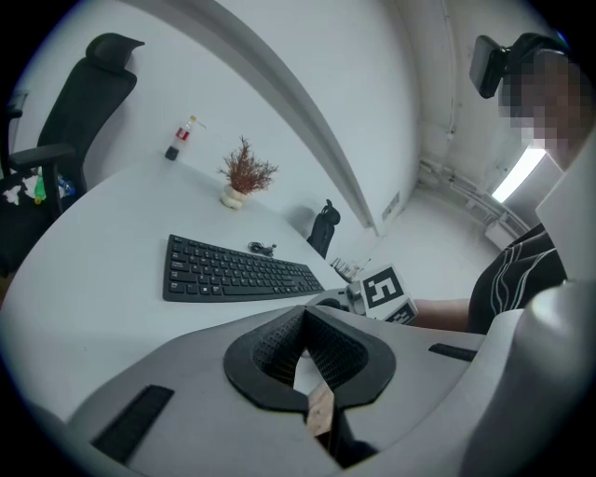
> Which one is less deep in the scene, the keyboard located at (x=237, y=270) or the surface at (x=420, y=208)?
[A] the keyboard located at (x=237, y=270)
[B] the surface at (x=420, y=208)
[A] the keyboard located at (x=237, y=270)
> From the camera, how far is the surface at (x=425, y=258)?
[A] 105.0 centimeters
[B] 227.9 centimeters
[B] 227.9 centimeters
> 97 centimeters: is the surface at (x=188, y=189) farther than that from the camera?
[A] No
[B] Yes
[A] No
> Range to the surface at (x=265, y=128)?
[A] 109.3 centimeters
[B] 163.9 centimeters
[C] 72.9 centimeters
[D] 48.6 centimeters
[C] 72.9 centimeters
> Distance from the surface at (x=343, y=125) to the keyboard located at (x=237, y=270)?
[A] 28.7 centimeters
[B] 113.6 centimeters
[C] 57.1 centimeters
[B] 113.6 centimeters
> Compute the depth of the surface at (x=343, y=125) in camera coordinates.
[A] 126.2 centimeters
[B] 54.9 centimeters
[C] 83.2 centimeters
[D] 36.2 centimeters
[C] 83.2 centimeters
